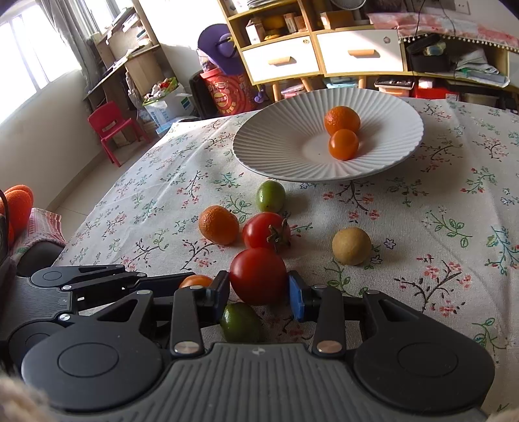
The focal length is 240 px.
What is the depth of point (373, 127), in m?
0.233
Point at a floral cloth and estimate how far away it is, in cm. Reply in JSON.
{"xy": [440, 218], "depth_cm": 14.5}
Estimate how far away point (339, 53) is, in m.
0.786
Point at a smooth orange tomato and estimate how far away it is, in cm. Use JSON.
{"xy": [343, 145], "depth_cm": 21.4}
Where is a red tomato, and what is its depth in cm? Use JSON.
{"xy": [258, 277], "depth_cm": 13.7}
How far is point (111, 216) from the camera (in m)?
0.336
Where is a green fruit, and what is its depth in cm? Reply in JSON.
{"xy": [269, 195], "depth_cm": 20.5}
